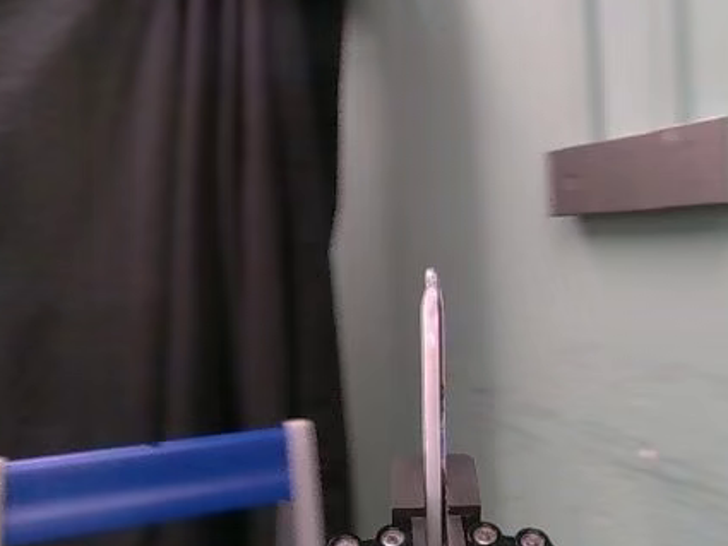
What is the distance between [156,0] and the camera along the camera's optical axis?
1.257 meters

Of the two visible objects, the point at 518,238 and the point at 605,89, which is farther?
the point at 518,238

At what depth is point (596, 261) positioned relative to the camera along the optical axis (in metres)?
0.861

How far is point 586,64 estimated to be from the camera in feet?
2.793

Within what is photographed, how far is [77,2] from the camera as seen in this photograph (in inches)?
49.08

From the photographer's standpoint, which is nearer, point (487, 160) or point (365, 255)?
point (487, 160)

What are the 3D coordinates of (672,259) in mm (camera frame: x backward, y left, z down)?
(-754, -352, -16)

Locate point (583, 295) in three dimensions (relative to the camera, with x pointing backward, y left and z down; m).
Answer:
(-0.888, -0.291, 0.029)

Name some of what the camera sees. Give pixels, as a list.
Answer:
- thermometer [432,396]

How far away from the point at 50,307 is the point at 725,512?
111.8 cm

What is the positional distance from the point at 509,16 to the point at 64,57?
0.818 meters

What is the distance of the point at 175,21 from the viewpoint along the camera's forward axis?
124.2cm

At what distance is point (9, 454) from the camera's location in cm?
126.0

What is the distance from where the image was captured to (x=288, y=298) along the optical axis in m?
1.038

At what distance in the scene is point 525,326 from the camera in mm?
1004

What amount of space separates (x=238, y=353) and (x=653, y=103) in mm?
738

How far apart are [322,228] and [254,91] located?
236 mm

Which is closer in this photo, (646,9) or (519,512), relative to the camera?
(646,9)
